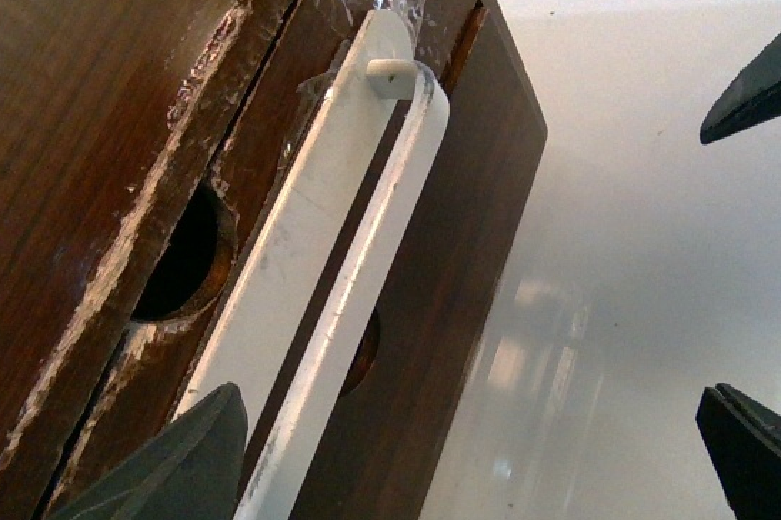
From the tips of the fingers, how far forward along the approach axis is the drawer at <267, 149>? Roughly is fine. approximately 9 centimeters
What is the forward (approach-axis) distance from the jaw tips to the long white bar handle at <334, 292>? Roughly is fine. approximately 6 centimeters
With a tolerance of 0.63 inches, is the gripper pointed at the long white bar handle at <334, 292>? nope
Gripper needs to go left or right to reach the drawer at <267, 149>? left
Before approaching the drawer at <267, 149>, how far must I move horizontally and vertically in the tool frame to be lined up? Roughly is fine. left: 5 centimeters / up: 2 centimeters
